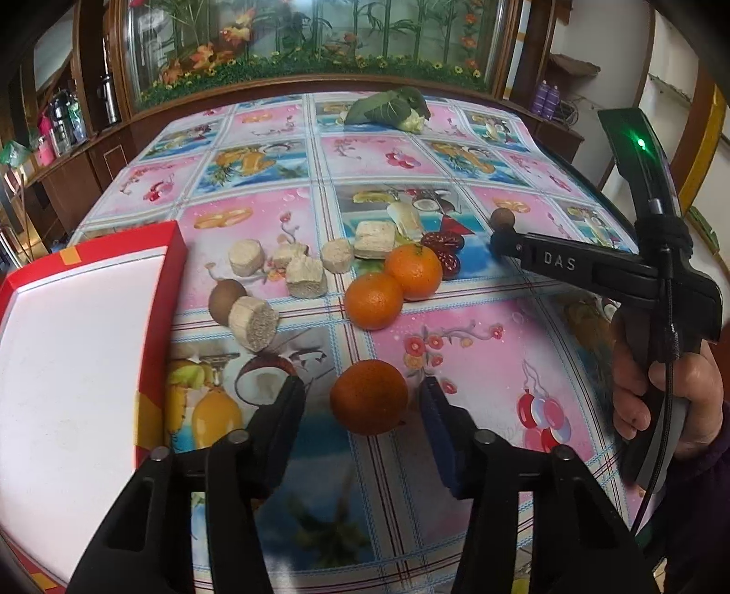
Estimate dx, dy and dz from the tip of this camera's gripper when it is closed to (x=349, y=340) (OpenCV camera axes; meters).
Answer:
(-0.007, -0.018, 0.024)

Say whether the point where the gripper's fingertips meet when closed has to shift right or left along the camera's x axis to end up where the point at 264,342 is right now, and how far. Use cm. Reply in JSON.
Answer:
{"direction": "left", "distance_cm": 5.2}

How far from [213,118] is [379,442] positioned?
0.563 meters

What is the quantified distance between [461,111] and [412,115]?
18.7cm

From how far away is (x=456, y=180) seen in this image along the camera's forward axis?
0.918 ft

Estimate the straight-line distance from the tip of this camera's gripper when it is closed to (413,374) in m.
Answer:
0.031

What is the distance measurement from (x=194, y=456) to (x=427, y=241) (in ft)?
0.610

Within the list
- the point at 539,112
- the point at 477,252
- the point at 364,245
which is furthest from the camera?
the point at 539,112

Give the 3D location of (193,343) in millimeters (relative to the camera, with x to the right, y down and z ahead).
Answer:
(-99, 20, 144)

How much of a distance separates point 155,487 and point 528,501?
0.160m

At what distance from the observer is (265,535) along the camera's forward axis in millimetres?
90

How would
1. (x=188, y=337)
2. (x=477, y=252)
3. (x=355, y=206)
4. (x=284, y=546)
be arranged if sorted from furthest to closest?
(x=355, y=206)
(x=477, y=252)
(x=188, y=337)
(x=284, y=546)

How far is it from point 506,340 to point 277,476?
15.1 centimetres

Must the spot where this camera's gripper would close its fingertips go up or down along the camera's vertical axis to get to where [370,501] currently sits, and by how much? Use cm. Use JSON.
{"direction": "down", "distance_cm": 5.1}

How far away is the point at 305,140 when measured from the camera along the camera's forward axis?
1.060 feet

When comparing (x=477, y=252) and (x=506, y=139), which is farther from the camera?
(x=506, y=139)

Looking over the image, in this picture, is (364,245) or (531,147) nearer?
(364,245)

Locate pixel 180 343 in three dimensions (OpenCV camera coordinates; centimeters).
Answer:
(-10.9, 2.1, 14.3)

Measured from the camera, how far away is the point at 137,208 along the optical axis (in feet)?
0.734

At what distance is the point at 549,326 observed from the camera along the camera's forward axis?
0.171m

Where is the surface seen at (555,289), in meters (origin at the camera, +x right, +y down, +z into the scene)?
(0.162, -0.016, 0.194)

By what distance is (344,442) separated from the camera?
4.77 inches

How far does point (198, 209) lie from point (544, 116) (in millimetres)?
1625

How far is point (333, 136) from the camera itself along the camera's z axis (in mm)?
338

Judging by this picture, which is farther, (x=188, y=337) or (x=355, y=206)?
(x=355, y=206)

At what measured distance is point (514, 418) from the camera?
0.131 m

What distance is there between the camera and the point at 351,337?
6.13 inches
